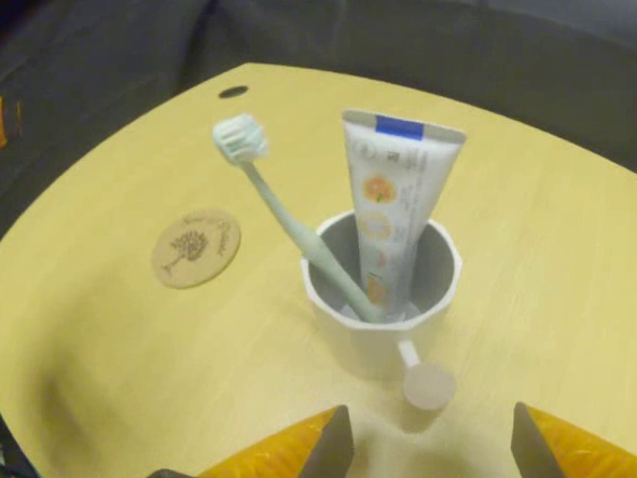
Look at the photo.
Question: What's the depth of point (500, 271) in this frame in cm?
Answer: 25.4

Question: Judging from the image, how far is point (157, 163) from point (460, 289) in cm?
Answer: 43.2

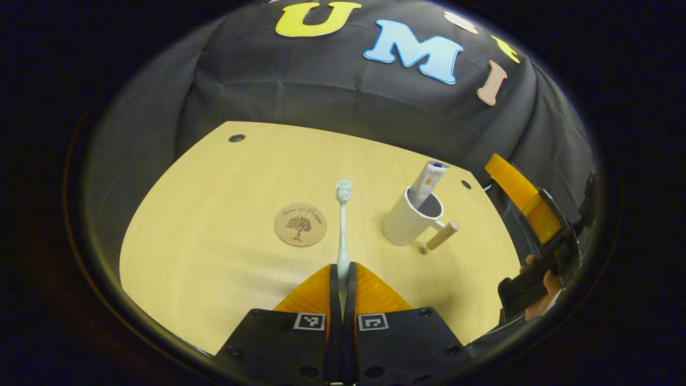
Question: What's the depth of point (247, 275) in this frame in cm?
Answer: 22.8

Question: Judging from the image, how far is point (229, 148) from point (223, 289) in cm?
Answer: 51.3

